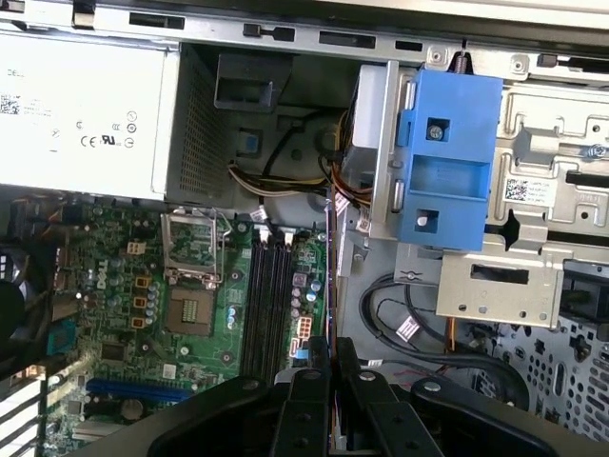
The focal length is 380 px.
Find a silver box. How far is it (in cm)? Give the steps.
Pixel: (76, 105)
Opposite edges: (108, 194), (122, 42)
Span in the image = √((122 - 108)² + (194 - 42)²) = 153 px
True span ≈ 7.8 cm
Depth = focal length × true span / span in the image = 380 × 7.8 / 153 = 19.4 cm
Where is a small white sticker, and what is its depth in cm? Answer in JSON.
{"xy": [528, 189], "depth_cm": 18.4}
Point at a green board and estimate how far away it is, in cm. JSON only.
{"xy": [114, 286], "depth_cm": 33.9}
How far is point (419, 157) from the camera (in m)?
0.179
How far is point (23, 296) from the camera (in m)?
0.263
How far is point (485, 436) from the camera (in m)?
0.089
